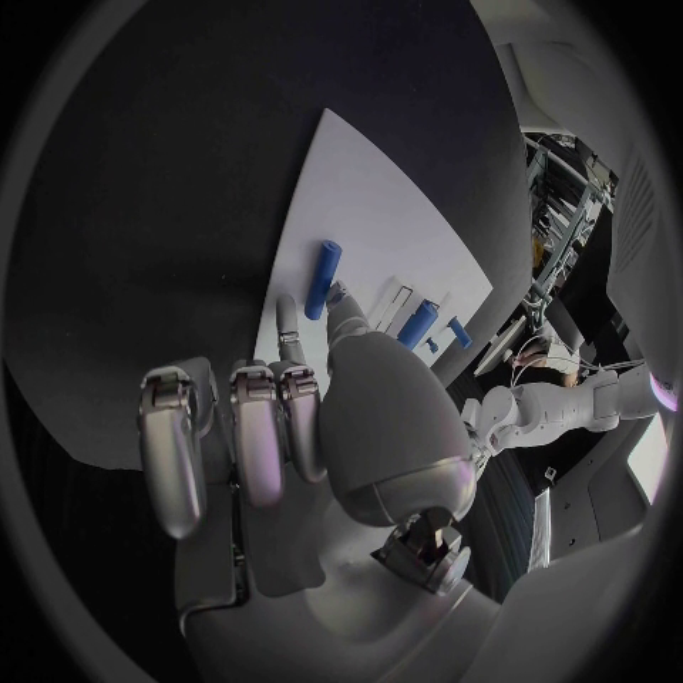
Along the camera's viewing axis, the surface at 353,239 is 13.9 centimeters out.
The nearer to the camera, of the surface at 194,157 and the surface at 480,430, is the surface at 194,157.
The camera sees the surface at 473,289 at a depth of 27.7 centimeters.
